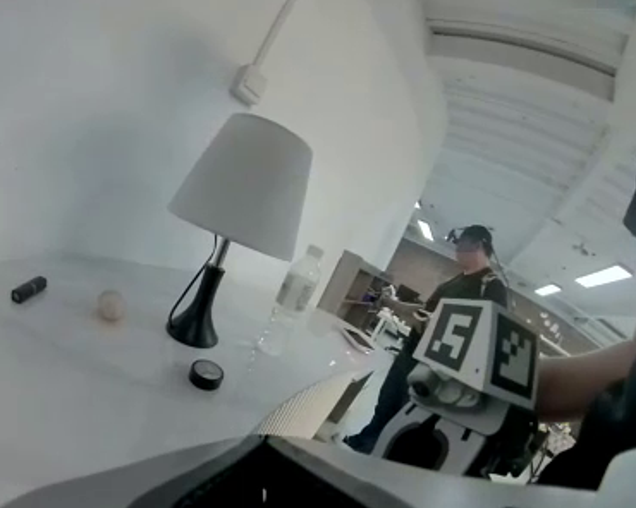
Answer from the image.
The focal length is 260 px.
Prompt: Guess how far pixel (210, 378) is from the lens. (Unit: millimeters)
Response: 297 millimeters.

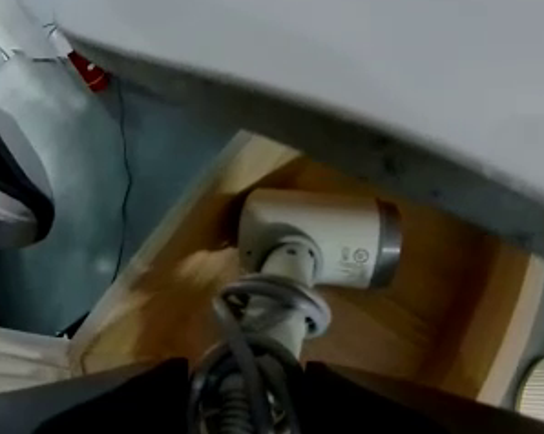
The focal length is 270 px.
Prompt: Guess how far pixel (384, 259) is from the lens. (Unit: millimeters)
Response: 177 millimeters.

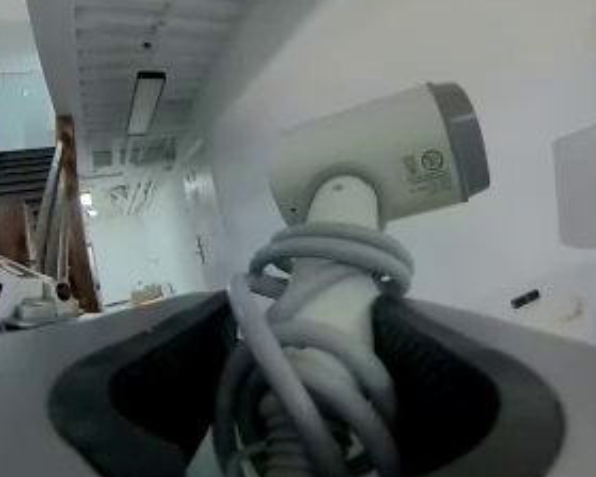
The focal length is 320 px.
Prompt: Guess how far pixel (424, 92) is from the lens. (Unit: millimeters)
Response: 141 millimeters.

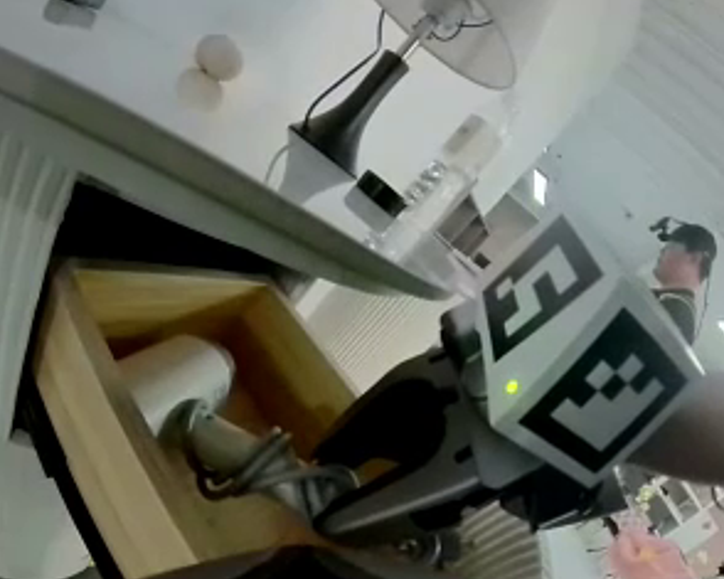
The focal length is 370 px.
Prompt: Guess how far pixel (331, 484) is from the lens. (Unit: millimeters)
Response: 194 millimeters.

